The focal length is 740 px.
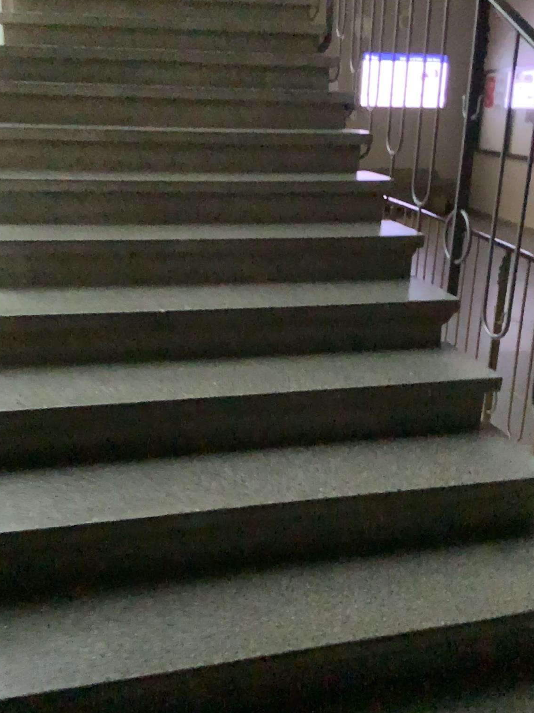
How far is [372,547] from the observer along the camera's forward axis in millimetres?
1874

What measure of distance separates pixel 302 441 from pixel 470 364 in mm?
595

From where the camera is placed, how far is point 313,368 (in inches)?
84.6

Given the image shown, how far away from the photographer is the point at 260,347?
7.58 ft

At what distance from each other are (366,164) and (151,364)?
1375 millimetres

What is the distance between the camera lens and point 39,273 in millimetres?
2375

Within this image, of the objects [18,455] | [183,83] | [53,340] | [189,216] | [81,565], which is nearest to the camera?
[81,565]

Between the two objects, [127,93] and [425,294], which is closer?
[425,294]

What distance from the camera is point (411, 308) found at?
2383 mm

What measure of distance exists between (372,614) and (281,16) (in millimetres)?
3156

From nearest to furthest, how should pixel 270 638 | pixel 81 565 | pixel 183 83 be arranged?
pixel 270 638 < pixel 81 565 < pixel 183 83

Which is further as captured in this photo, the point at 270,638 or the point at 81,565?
the point at 81,565

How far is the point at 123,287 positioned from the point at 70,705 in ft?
4.21

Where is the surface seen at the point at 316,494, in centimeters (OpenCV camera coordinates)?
(12, 34, 182)

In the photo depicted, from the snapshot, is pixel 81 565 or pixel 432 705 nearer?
pixel 432 705

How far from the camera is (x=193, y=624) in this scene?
158 cm

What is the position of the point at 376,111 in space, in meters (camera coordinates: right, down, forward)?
(0.44, -0.99, 2.97)

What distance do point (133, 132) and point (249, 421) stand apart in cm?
151

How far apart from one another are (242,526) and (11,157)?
5.96 feet

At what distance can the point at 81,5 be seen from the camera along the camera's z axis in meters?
3.69

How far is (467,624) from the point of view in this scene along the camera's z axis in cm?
164

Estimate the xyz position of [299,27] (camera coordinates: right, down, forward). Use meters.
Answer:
(0.16, -1.66, 3.70)

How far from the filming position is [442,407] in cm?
219
